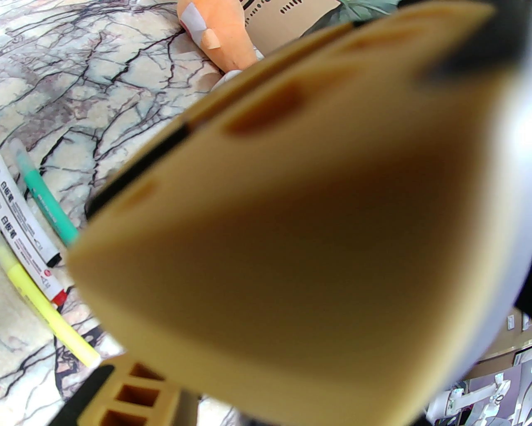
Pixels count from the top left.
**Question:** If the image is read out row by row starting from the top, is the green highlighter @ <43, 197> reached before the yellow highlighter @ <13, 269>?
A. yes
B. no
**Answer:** A

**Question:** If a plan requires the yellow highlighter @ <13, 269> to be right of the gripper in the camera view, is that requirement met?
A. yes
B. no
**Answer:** B

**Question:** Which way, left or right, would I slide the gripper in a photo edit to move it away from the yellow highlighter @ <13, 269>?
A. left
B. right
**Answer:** B

